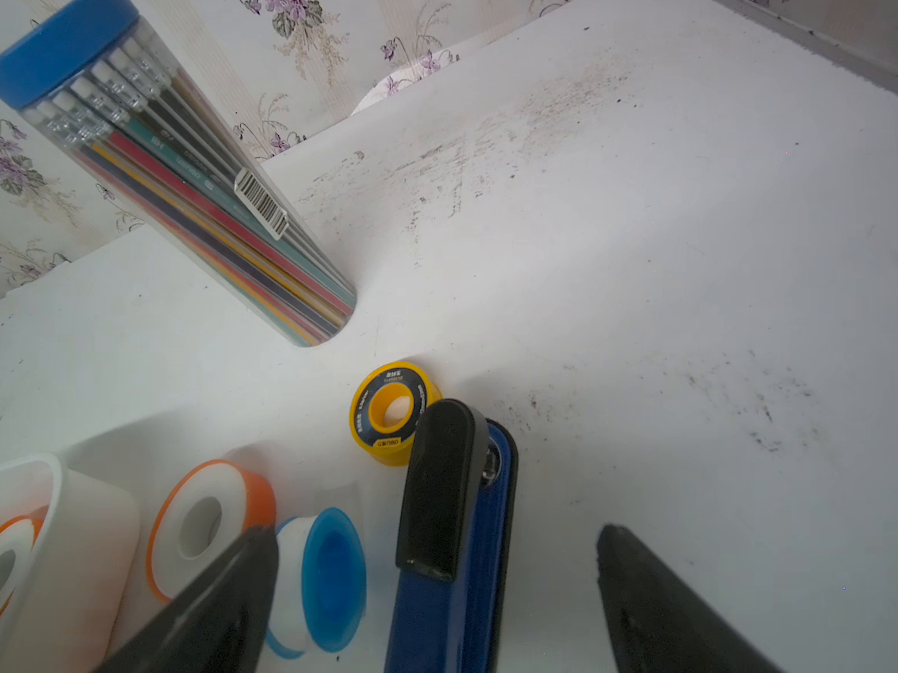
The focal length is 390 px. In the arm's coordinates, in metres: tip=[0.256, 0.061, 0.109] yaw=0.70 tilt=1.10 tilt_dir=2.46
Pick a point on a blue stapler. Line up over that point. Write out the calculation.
Blue stapler: pixel (446, 582)
Going straight down, the gripper lands at: (511, 578)
Error right in the picture ≈ -0.015 m
Error up in the picture ≈ -0.003 m
Picture right, in the arm's axes = (cos(yaw), sin(yaw)) = (cos(0.70), sin(0.70)) = (0.765, 0.644)
Picture up, in the arm's axes = (-sin(yaw), cos(yaw)) = (-0.644, 0.765)
Move = error right · picture right + error up · picture up = -0.015 · (0.765, 0.644) + (-0.003) · (-0.644, 0.765) = (-0.010, -0.012) m
Goal = tip + move = (0.256, 0.061) + (-0.010, -0.012) = (0.246, 0.049) m
Length of the move = √((-0.010)² + (-0.012)²) = 0.016 m
Lined up to begin with (within 0.02 m)? 0.016 < 0.02, so yes
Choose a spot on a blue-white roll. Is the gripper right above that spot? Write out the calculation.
Blue-white roll: pixel (327, 575)
Going straight down, the gripper lands at: (511, 578)
Error right in the picture ≈ -0.075 m
Error up in the picture ≈ 0.001 m
Picture right, in the arm's axes = (cos(yaw), sin(yaw)) = (cos(0.70), sin(0.70)) = (0.765, 0.644)
Picture up, in the arm's axes = (-sin(yaw), cos(yaw)) = (-0.644, 0.765)
Move = error right · picture right + error up · picture up = -0.075 · (0.765, 0.644) + 0.001 · (-0.644, 0.765) = (-0.058, -0.048) m
Goal = tip + move = (0.256, 0.061) + (-0.058, -0.048) = (0.198, 0.013) m
Length of the move = √((-0.058)² + (-0.048)²) = 0.075 m
Lined up (within 0.02 m)? 0.075 ≥ 0.02, so no
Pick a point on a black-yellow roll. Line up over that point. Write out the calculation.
Black-yellow roll: pixel (389, 410)
Going straight down, the gripper lands at: (511, 578)
Error right in the picture ≈ -0.063 m
Error up in the picture ≈ 0.082 m
Picture right, in the arm's axes = (cos(yaw), sin(yaw)) = (cos(0.70), sin(0.70)) = (0.765, 0.644)
Picture up, in the arm's axes = (-sin(yaw), cos(yaw)) = (-0.644, 0.765)
Move = error right · picture right + error up · picture up = -0.063 · (0.765, 0.644) + 0.082 · (-0.644, 0.765) = (-0.101, 0.022) m
Goal = tip + move = (0.256, 0.061) + (-0.101, 0.022) = (0.155, 0.083) m
Length of the move = √((-0.101)² + 0.022²) = 0.103 m
Lined up to begin with (within 0.02 m)? 0.103 ≥ 0.02, so no
